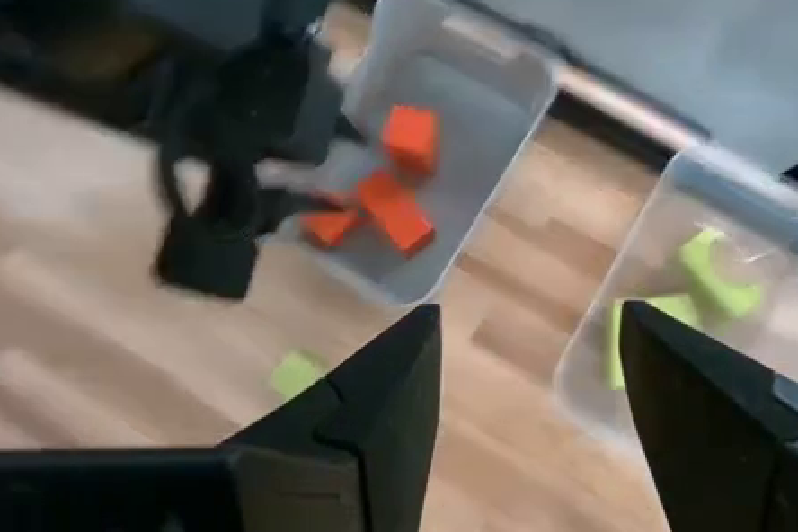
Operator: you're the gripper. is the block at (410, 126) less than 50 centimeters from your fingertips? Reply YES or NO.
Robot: YES
